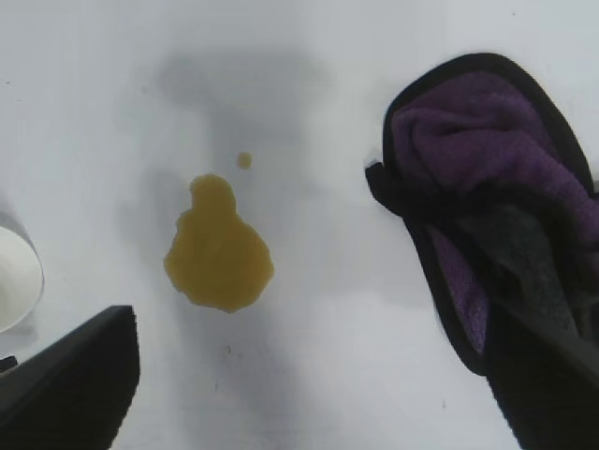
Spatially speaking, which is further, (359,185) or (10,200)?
(10,200)

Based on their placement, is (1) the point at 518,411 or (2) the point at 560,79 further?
(2) the point at 560,79

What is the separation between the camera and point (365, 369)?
0.813ft

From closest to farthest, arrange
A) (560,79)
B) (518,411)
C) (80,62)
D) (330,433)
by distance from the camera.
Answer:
(518,411), (560,79), (330,433), (80,62)

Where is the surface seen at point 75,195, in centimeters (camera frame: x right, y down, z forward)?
(-14.8, -1.2, 31.4)

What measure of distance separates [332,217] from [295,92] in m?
0.07

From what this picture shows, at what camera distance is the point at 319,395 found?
0.846 ft

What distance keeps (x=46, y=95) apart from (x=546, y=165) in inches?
11.81

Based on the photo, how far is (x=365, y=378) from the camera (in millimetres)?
248

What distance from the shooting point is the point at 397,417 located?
24.3 cm

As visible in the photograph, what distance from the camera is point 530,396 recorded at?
0.09 m

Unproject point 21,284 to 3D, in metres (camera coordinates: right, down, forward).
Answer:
(-0.193, 0.048, 0.332)

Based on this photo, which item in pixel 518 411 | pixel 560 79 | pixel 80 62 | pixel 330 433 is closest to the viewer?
pixel 518 411

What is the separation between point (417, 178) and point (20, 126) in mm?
272

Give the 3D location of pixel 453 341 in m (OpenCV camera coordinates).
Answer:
(0.069, 0.058, 0.221)

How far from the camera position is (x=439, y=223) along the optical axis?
0.21 meters

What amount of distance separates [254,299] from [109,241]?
106mm

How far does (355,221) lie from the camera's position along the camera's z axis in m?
0.25

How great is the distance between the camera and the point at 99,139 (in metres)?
0.30

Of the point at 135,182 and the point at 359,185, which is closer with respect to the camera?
the point at 359,185

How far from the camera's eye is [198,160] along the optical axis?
0.28m

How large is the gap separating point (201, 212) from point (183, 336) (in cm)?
7.6

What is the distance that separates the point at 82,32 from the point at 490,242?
0.27 m
